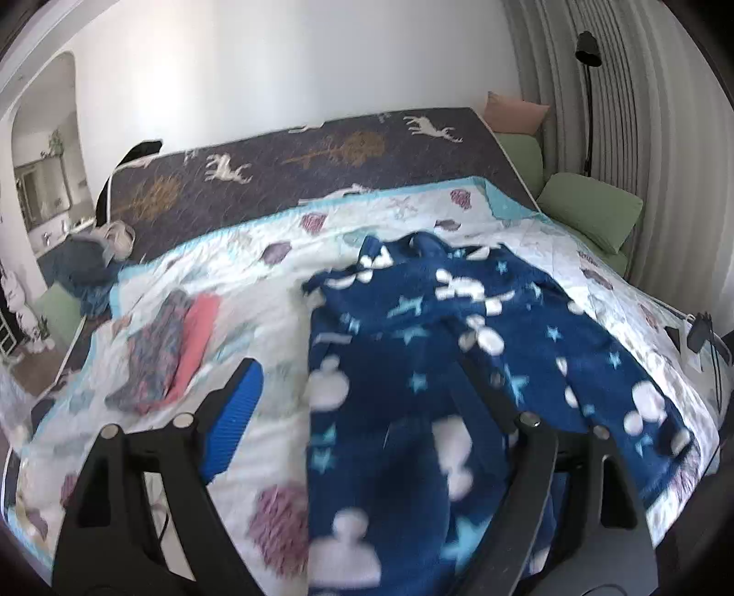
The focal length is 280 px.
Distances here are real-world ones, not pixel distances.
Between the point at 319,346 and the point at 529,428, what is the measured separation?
0.31 m

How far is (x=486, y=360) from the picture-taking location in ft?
0.92

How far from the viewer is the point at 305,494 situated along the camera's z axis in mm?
203

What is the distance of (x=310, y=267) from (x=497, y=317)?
544 mm

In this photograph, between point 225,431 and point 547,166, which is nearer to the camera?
point 225,431

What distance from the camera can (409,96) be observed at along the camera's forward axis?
3.757ft

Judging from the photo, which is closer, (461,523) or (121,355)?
(461,523)

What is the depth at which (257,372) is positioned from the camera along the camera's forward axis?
104 millimetres

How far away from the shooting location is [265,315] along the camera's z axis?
486 millimetres

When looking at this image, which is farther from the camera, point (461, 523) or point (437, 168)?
point (437, 168)

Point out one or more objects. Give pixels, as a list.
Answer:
- navy fleece garment (454, 369)

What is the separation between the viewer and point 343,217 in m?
0.88

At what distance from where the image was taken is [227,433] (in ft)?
0.24

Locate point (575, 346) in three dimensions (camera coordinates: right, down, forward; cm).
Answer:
(27.8, 7.0, 27.2)

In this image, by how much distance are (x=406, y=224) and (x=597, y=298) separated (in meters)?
0.60

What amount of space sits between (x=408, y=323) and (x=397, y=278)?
0.274ft

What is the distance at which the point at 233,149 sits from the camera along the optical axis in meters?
1.07

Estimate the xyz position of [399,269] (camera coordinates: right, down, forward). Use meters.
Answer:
(0.069, -0.035, 0.439)
